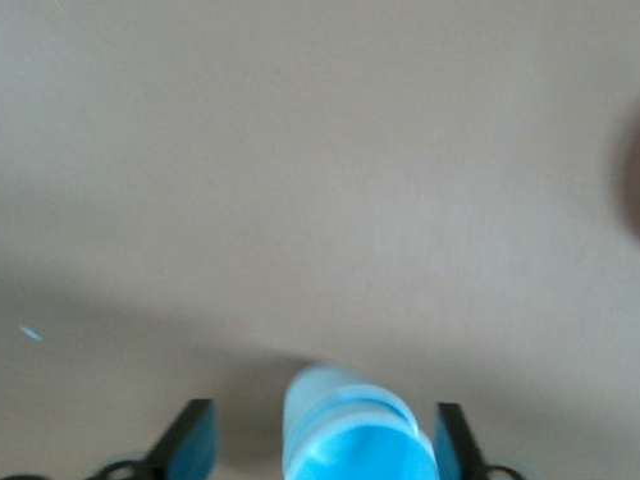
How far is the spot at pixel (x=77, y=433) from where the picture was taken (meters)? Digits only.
0.313
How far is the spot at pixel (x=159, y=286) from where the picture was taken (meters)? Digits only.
0.317
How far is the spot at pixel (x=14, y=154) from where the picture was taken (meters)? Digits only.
0.300
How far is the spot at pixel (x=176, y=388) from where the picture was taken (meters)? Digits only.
0.321
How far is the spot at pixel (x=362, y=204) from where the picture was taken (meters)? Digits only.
0.336
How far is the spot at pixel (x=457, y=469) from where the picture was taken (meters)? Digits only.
0.116
